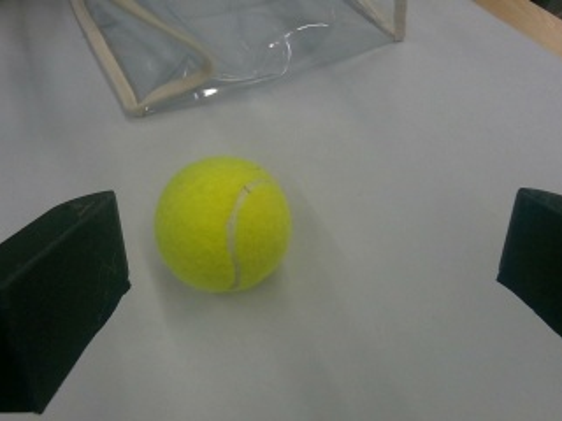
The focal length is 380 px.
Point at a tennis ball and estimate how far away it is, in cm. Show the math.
Pixel: (222, 218)
Endpoints: (155, 224), (290, 224)
Apparent size = 290 − 155 = 135 px
Physical size ≈ 6.1 cm
Distance from the camera = focal length × physical size / apparent size = 380 × 6.1 / 135 = 17.2 cm
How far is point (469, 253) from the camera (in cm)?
22.5
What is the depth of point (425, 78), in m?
0.315
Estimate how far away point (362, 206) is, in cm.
24.1
